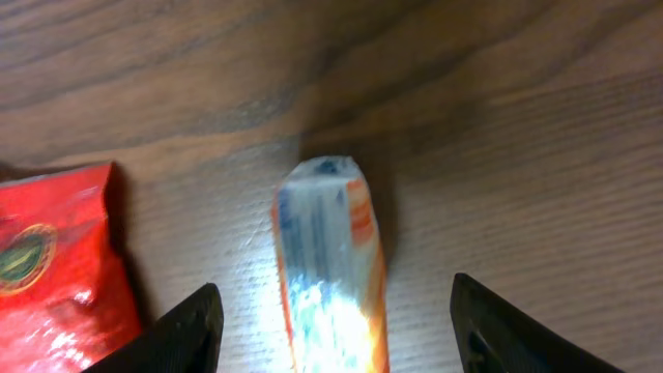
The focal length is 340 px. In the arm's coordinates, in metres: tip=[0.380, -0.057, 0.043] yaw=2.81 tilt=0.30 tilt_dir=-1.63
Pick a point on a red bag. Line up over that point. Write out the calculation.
Red bag: at (67, 309)
Spot straight below the gripper: (328, 304)
Error right in the image ≈ -0.106 m
Error up in the image ≈ -0.020 m
Image right, in the arm's axes = (cos(yaw), sin(yaw)) = (cos(2.81), sin(2.81)) = (-0.946, 0.326)
Image up, in the arm's axes = (-sin(yaw), cos(yaw)) = (-0.326, -0.946)
Move = error right · image right + error up · image up = -0.106 · (-0.946, 0.326) + (-0.020) · (-0.326, -0.946) = (0.107, -0.016) m
Goal = tip + move = (0.380, -0.057) + (0.107, -0.016) = (0.487, -0.073) m
Length of the move = √(0.107² + (-0.016)²) = 0.108 m
Lined up to begin with (within 0.02 m)? 0.108 ≥ 0.02, so no
